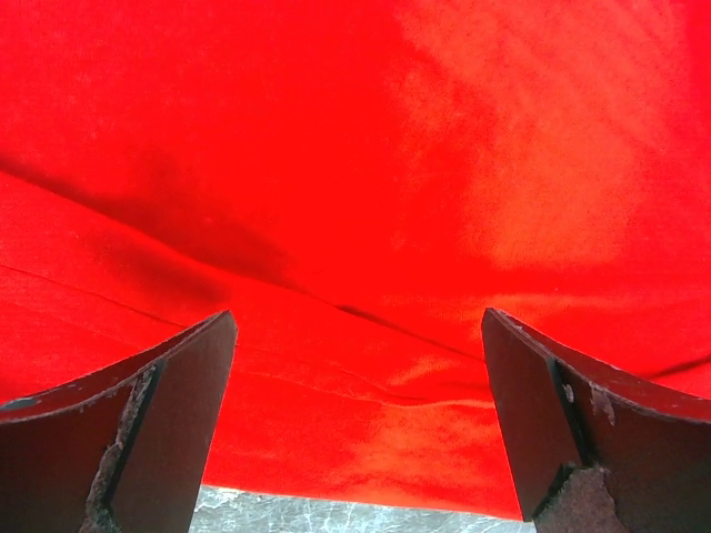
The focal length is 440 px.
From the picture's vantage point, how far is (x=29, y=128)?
14.1cm

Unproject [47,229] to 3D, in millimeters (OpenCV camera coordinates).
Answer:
(-107, -13, 147)

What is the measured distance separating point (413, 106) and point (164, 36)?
10.1 centimetres

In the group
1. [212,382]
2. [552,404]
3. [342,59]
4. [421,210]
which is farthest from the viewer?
[421,210]

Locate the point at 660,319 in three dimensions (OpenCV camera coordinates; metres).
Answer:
(0.196, 0.034, 0.283)

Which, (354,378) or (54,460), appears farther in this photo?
(354,378)

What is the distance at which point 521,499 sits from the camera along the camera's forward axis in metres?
0.115

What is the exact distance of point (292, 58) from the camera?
0.169m

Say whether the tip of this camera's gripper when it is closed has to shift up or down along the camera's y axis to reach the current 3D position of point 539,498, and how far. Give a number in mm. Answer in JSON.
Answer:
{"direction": "down", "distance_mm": 36}

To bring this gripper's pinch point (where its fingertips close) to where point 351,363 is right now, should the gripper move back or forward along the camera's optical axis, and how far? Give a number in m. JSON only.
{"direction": "forward", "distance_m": 0.052}

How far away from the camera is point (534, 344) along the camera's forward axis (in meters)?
0.106

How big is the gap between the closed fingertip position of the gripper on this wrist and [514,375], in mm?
54

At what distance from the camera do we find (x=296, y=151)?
0.176 m

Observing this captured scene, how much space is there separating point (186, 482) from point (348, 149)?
5.29 inches

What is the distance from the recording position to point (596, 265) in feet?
0.829

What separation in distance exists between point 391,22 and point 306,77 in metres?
0.045

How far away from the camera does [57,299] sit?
6.00 inches

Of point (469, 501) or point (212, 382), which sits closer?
point (212, 382)

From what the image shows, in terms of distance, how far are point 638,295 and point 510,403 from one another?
200 mm

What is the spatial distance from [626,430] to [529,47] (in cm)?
19.9

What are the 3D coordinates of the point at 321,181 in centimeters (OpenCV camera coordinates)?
(-1.7, -3.6, 18.2)

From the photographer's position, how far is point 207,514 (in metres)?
0.190

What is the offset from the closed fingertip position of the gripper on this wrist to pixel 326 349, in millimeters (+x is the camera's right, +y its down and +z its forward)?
(-14, 18, 45)

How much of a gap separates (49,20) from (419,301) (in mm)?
175

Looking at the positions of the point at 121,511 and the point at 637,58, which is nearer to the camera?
the point at 121,511

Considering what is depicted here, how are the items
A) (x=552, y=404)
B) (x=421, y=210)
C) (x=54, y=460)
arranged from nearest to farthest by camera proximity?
1. (x=54, y=460)
2. (x=552, y=404)
3. (x=421, y=210)

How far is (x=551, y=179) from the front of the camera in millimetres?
230
